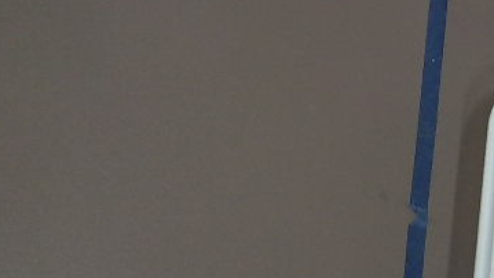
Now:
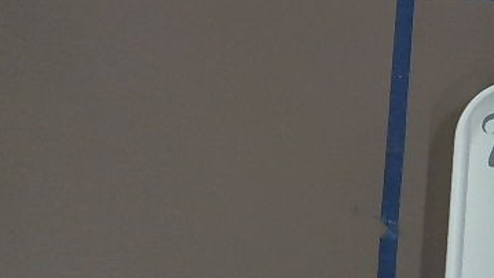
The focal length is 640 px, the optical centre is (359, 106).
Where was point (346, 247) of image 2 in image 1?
[373, 234]
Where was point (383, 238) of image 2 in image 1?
[411, 226]
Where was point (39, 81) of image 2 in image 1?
[62, 57]
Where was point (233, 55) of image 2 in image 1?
[261, 34]
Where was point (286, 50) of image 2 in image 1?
[317, 30]
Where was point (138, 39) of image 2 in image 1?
[164, 15]
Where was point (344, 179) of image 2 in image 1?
[373, 165]
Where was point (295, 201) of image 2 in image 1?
[322, 186]
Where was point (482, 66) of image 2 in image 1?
out of view
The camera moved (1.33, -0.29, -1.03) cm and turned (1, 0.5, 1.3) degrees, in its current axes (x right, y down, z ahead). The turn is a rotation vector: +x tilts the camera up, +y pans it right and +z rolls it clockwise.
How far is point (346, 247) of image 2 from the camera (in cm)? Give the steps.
In image 1: (373, 234)
Lens distortion: small
Corrected for the turn = (373, 234) rotated by (-1, -0.5, -1.3) degrees = (370, 245)
Parallax in x = 370 - 346 = 24 px
Pixels from centre = 370 - 359 = 11 px
Depth = (focal length * move right - pixels from centre * move ahead) / parallax = (640 * 1.33 - 11 * (-1.03)) / 24 = (851.2 - (-11.33)) / 24 = 862.53 / 24 = 35.9 cm
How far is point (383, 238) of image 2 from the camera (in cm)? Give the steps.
In image 1: (411, 226)
Lens distortion: small
Corrected for the turn = (411, 226) rotated by (-1, -0.5, -1.3) degrees = (408, 236)
Parallax in x = 408 - 383 = 25 px
Pixels from centre = 408 - 359 = 49 px
Depth = (focal length * move right - pixels from centre * move ahead) / parallax = (640 * 1.33 - 49 * (-1.03)) / 25 = (851.2 - (-50.47)) / 25 = 901.67 / 25 = 36.1 cm
